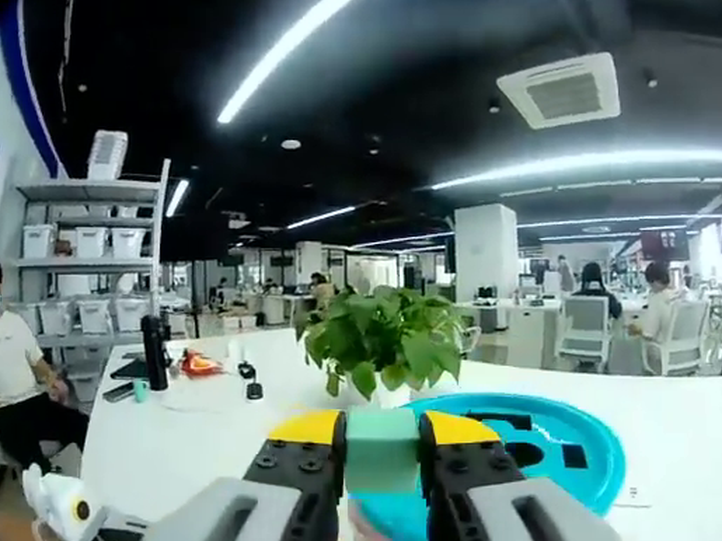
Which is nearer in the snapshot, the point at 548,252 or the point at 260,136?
the point at 260,136

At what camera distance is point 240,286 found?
606.9cm

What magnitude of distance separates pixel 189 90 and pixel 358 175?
8.765ft

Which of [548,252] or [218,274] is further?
[218,274]

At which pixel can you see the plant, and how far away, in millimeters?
(383,338), 559 millimeters

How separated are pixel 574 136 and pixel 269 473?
3.685 m

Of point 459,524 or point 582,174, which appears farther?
point 582,174

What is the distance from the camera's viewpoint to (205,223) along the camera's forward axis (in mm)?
2176

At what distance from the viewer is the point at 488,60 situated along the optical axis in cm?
167.7

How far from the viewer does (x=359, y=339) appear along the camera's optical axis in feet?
1.784

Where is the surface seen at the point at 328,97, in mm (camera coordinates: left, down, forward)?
(309, -1601, 2377)

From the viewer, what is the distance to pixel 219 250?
2238 millimetres

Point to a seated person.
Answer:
[4,359]

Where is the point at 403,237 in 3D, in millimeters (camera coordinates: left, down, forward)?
(-809, -637, 5619)

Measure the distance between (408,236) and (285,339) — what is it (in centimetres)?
441.1

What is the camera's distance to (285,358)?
3.740 feet

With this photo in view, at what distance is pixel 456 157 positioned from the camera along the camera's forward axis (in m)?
3.445

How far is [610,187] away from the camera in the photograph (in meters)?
3.612

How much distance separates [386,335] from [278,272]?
577.2cm
